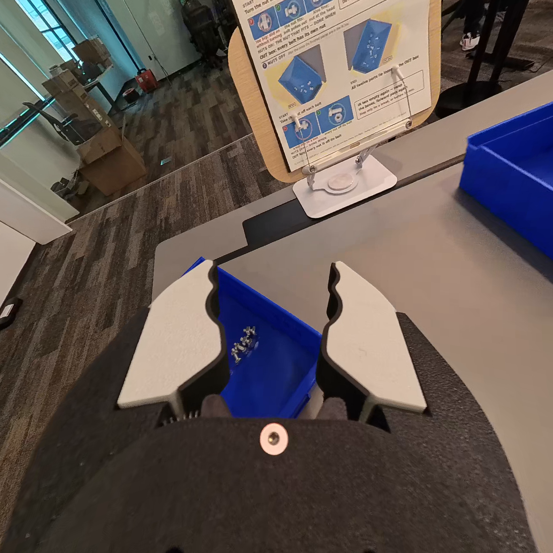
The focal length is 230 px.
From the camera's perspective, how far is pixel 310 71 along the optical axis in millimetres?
375

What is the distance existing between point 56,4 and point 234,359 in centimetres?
875.0

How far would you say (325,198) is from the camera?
582 millimetres

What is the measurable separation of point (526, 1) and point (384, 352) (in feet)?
4.059

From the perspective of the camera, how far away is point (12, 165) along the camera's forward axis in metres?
2.331

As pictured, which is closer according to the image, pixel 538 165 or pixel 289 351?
pixel 289 351

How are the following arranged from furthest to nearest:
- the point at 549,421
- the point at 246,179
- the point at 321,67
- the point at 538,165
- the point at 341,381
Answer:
the point at 246,179 → the point at 538,165 → the point at 321,67 → the point at 549,421 → the point at 341,381

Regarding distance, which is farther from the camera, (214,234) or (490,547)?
(214,234)

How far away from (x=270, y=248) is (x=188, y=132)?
3.535m

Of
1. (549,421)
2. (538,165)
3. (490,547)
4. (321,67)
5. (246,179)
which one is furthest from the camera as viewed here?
(246,179)

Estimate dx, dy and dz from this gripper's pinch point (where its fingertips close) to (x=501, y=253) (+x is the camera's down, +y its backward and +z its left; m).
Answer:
(-0.030, -0.246, -0.378)

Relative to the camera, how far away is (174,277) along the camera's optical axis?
1.952ft

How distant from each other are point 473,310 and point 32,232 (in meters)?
3.726

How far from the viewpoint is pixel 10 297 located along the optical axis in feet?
7.335

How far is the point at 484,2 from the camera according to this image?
2.172 metres

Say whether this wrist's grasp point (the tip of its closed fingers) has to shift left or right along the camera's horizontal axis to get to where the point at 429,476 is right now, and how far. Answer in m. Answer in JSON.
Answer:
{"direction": "right", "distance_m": 0.030}

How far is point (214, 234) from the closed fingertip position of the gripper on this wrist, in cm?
53.6

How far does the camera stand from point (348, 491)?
0.140 ft

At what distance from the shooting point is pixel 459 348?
1.101 ft

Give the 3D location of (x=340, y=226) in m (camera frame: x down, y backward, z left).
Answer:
(-0.114, -0.525, -0.145)

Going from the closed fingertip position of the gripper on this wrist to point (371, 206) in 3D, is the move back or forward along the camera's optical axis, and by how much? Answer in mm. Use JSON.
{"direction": "forward", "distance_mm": 386}

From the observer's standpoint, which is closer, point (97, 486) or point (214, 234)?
point (97, 486)

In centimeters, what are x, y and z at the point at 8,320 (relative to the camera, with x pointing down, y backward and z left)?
(37.8, -197.3, 228.1)

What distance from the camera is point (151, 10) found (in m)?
4.588

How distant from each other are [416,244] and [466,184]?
0.550ft

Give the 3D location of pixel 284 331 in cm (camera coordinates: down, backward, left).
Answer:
(9.7, -41.4, -1.4)

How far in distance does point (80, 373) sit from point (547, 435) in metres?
2.001
